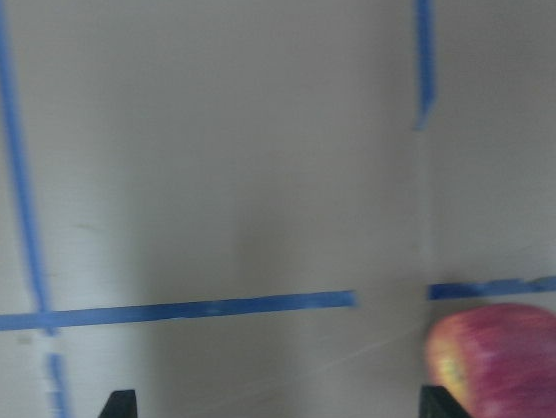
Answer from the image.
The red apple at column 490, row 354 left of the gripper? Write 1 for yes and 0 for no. 0
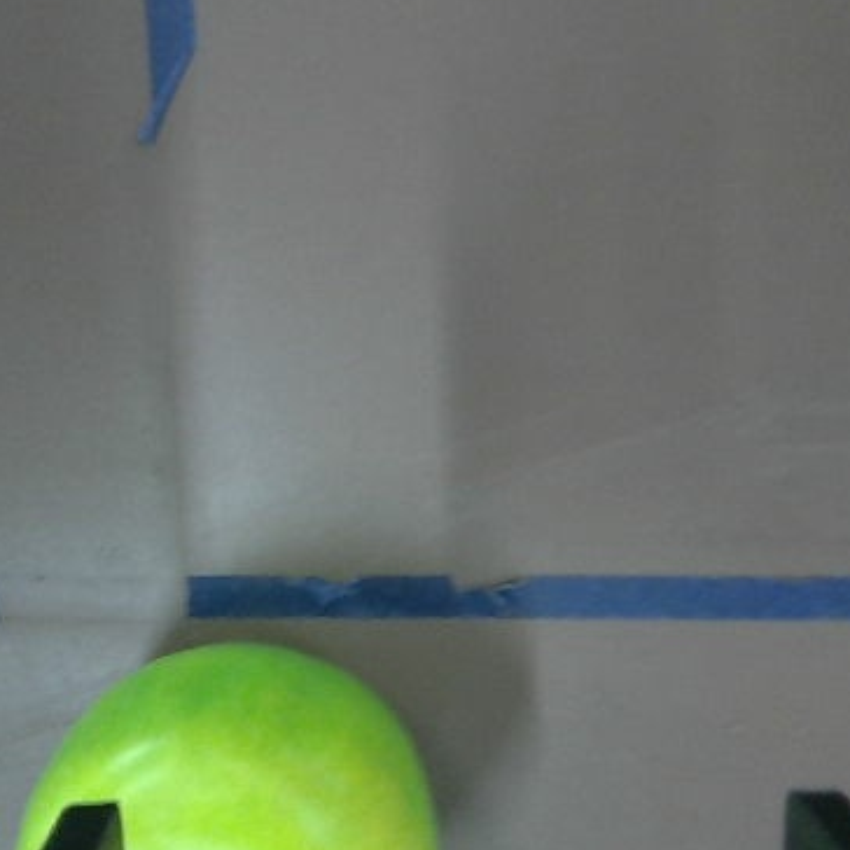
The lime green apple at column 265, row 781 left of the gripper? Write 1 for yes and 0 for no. 1
